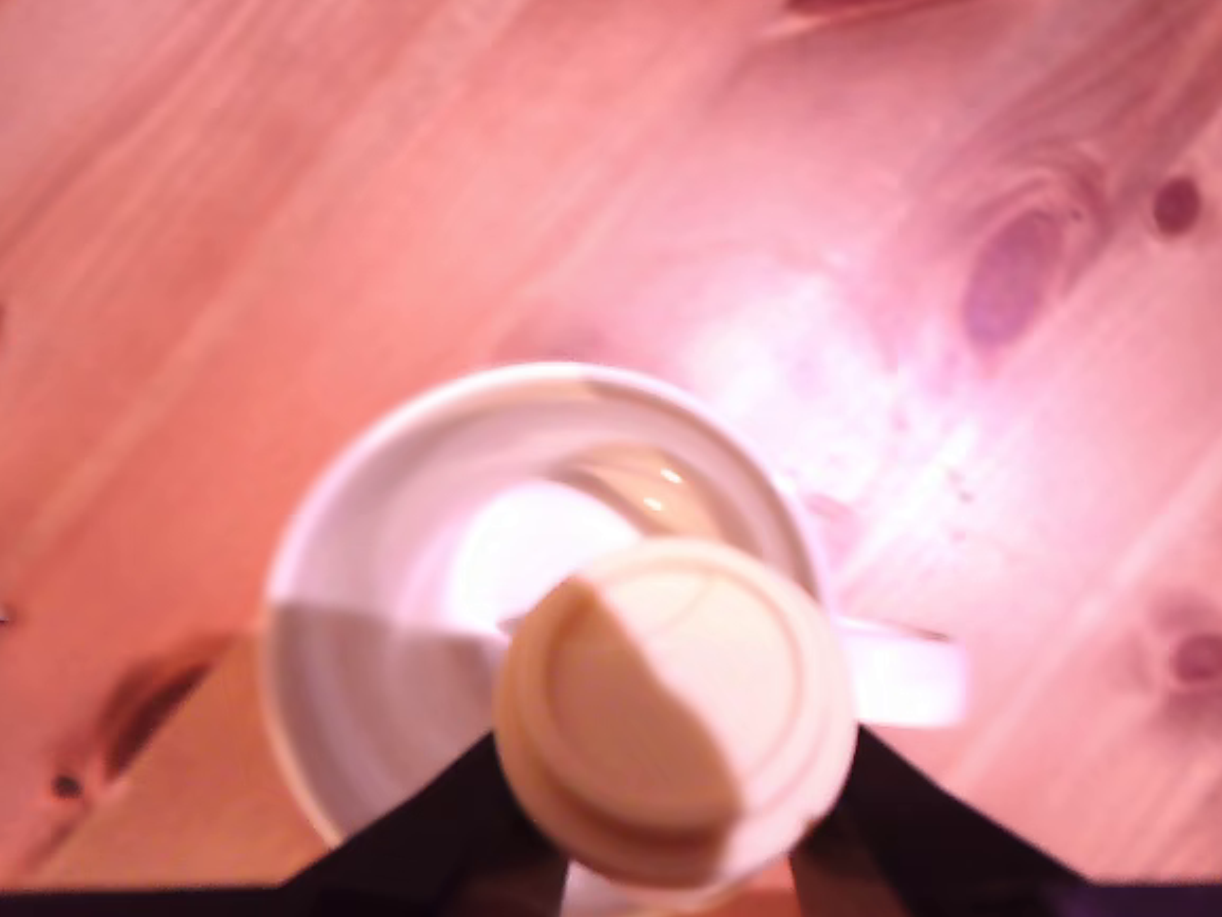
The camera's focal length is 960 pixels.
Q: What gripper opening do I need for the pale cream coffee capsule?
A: 3.2cm
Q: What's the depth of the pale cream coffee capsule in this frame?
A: 8.2cm
